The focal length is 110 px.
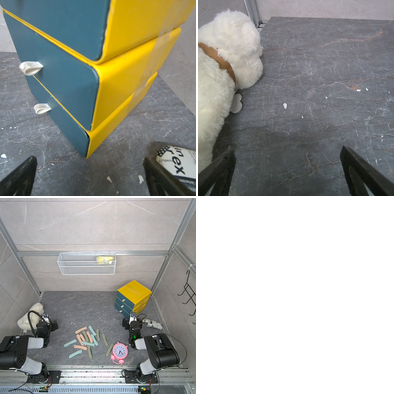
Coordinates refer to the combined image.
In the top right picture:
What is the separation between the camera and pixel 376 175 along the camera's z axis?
0.072 metres

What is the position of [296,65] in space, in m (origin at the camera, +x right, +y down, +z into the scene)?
(0.000, -0.067, 0.237)

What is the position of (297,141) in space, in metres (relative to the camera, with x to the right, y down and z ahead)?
(0.001, 0.056, 0.154)

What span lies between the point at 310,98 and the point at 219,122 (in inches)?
5.36

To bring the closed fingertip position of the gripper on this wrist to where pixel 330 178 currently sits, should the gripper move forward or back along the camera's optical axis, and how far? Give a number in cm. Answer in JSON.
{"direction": "forward", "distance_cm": 3.5}

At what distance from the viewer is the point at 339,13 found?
0.351m

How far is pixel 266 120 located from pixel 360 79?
0.182 meters

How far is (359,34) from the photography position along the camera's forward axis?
29.3 cm

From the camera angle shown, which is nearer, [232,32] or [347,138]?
[232,32]

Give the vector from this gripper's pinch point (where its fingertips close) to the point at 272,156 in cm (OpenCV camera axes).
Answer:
(-2.4, 2.5, 4.7)

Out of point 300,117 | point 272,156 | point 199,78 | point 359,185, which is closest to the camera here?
point 359,185

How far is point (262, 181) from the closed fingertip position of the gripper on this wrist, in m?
0.065

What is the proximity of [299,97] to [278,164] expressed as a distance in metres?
0.098

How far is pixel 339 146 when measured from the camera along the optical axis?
0.492 ft

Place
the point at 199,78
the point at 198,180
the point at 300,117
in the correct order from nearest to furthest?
the point at 198,180
the point at 199,78
the point at 300,117

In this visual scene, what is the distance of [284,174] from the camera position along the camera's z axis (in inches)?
5.28

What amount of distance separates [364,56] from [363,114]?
5.40 inches

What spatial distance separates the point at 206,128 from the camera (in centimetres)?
11.6

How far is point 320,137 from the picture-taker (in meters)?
0.156

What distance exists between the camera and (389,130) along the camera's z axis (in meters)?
0.160

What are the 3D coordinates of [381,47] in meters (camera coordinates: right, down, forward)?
(0.194, -0.110, 0.262)

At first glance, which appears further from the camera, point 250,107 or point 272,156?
point 250,107

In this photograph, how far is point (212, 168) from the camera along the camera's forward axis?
0.232 feet

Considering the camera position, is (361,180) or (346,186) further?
(346,186)

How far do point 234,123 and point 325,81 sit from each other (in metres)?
0.173

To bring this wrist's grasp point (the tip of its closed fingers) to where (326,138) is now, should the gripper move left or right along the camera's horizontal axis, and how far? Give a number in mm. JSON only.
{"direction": "right", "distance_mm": 48}

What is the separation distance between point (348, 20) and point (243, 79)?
0.350 metres
